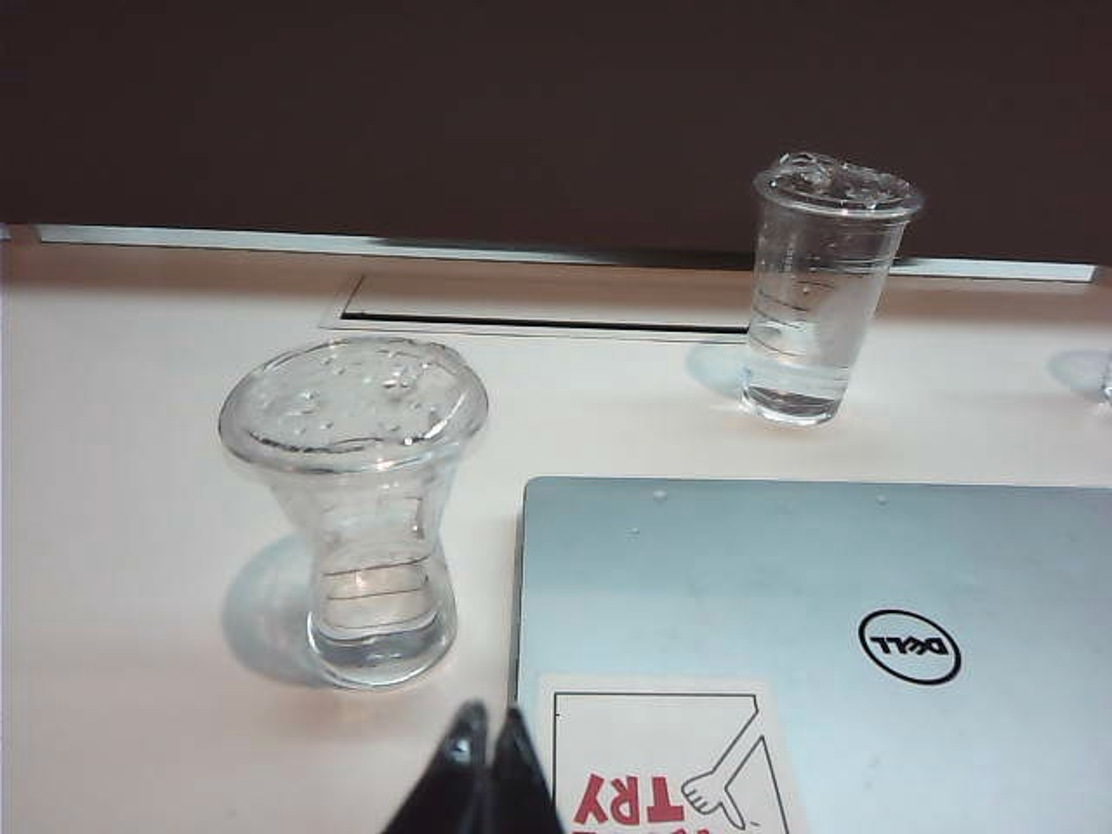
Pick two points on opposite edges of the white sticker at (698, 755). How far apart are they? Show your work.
Physical span: about 8.6 cm
Opposite edges: (544, 755), (784, 755)
Apparent span = 784 - 544 = 240 px
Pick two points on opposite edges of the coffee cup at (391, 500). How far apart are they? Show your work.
Physical span: about 13.1 cm
Opposite edges: (320, 342), (447, 624)
Apparent span = sqrt((447 - 320)^2 + (624 - 342)^2) = 309 px
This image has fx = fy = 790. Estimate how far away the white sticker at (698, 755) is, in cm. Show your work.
Distance from the camera = focal length * physical span / apparent span = 790 * 8.6 / 240 = 28.3 cm
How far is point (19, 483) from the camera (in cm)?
42.7
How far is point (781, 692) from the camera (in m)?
0.307
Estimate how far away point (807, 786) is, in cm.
27.4
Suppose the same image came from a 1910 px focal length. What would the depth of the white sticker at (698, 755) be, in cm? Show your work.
Distance from the camera = focal length * physical span / apparent span = 1910 * 8.6 / 240 = 68.4 cm
